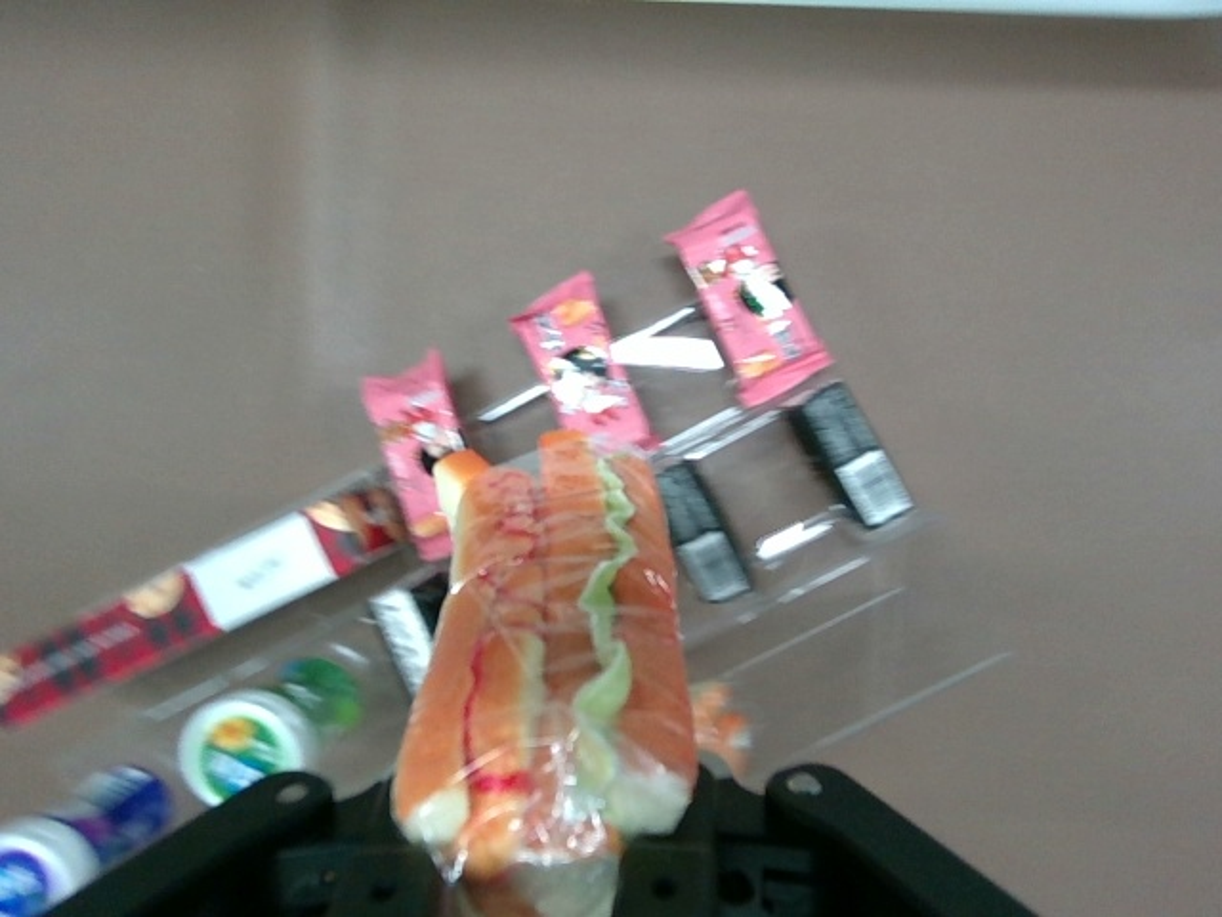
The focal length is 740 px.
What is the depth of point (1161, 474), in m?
0.488
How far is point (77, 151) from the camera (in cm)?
53.0
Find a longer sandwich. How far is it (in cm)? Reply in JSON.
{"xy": [548, 749], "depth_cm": 9.8}
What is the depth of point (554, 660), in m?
0.112
